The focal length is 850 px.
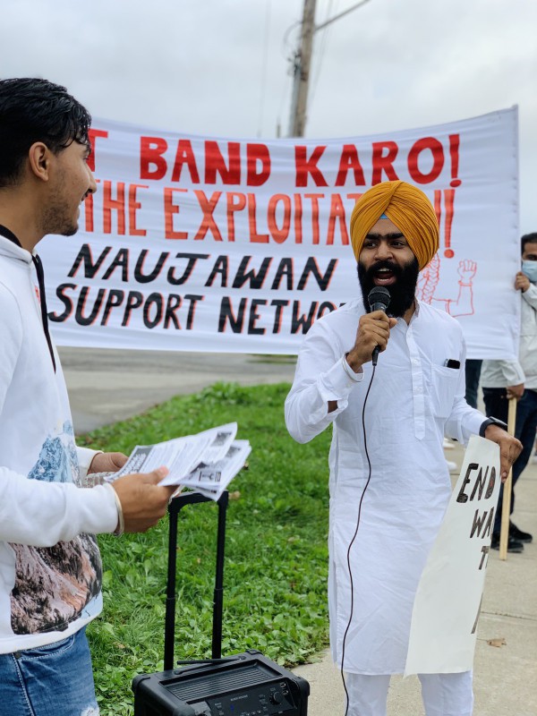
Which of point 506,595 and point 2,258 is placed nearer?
point 2,258

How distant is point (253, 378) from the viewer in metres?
16.3

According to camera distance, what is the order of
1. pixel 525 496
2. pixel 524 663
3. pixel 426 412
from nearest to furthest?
pixel 426 412, pixel 524 663, pixel 525 496

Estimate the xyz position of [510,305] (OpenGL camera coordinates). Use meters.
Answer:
(1.55, 0.34, -5.41)

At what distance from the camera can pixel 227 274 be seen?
18.5 feet

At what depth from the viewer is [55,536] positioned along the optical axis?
1571mm

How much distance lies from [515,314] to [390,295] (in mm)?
2897

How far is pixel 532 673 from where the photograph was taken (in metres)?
4.01

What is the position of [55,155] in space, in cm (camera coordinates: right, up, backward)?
(-44, 42, -175)

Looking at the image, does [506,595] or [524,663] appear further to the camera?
[506,595]

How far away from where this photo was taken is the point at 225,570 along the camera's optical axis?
4969 millimetres

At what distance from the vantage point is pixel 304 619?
14.5 feet

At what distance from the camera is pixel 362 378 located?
8.22 feet

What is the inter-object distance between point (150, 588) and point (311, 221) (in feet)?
8.58

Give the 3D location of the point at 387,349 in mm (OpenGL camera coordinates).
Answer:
(389, 28, -2752)

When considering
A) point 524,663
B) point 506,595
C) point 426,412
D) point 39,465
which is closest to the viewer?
point 39,465

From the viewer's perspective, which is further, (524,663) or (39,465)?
(524,663)

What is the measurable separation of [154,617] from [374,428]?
6.86ft

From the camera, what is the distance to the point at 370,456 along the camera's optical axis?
2.68m

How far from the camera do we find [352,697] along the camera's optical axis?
263 cm

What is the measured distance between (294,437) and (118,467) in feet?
2.50

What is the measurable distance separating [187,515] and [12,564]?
13.6 ft

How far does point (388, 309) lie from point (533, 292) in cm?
319
